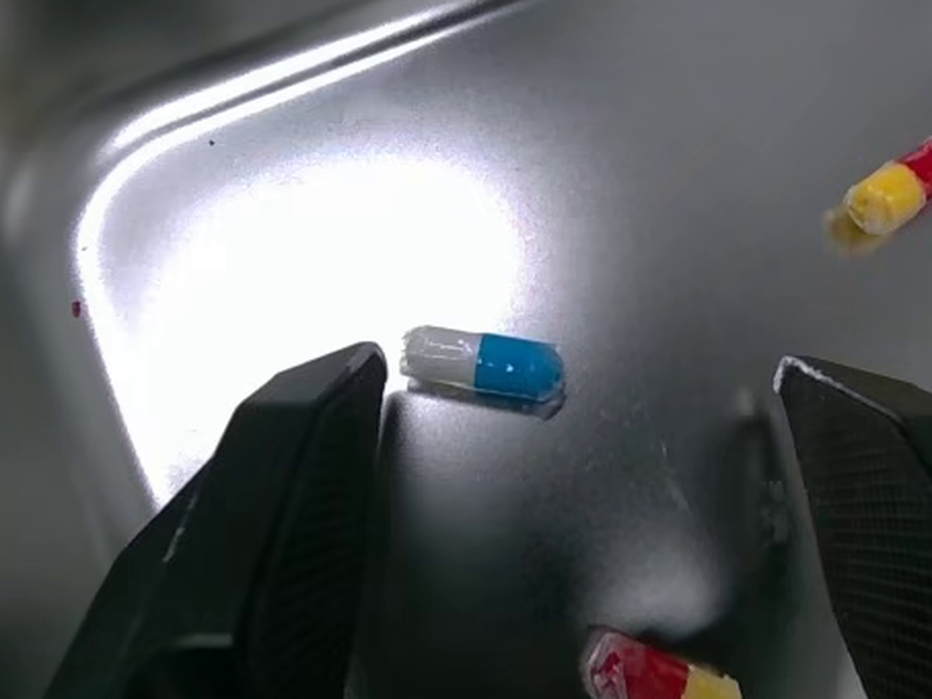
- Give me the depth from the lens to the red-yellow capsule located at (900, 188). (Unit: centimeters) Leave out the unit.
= 12.0
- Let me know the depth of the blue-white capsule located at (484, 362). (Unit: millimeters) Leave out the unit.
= 110
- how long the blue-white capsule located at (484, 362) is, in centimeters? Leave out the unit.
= 2.3
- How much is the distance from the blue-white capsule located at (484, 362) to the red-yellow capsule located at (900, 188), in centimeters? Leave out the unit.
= 6.8
